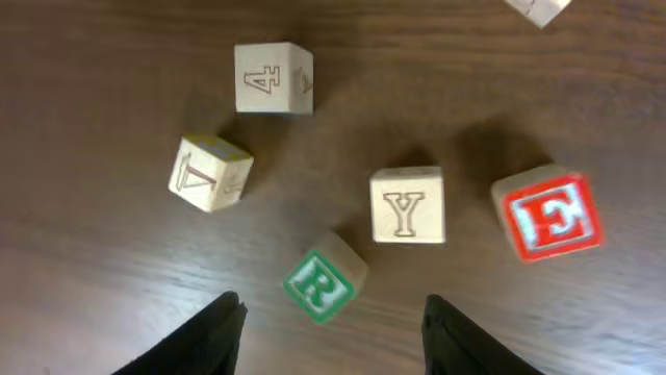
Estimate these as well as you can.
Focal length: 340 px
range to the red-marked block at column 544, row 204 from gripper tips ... 0.094 metres
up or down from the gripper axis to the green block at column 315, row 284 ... down
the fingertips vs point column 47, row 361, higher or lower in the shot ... higher
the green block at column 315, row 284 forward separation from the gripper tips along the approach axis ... 0.059 metres
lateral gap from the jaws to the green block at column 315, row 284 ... left 0.007 metres
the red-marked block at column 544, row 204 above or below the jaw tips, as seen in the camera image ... above
